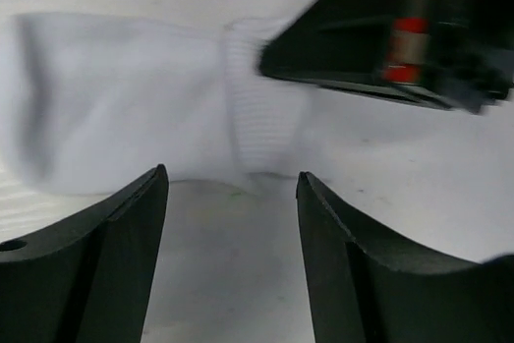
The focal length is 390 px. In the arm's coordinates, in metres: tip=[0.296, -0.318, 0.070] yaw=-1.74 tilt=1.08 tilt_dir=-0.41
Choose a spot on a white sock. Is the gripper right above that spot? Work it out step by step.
White sock: at (96, 100)
Spot straight below the gripper: (193, 181)
Error right in the image ≈ -0.049 m
Error up in the image ≈ 0.037 m
Image right, in the arm's axes = (cos(yaw), sin(yaw)) = (cos(-1.74), sin(-1.74)) = (-0.168, -0.986)
Image up, in the arm's axes = (-sin(yaw), cos(yaw)) = (0.986, -0.168)
Move = error right · image right + error up · image up = -0.049 · (-0.168, -0.986) + 0.037 · (0.986, -0.168) = (0.045, 0.042) m
Target = tip + move = (0.296, -0.318) + (0.045, 0.042) = (0.341, -0.276) m
Length of the move = √(0.045² + 0.042²) = 0.062 m
Lined up (within 0.02 m)? 0.062 ≥ 0.02, so no
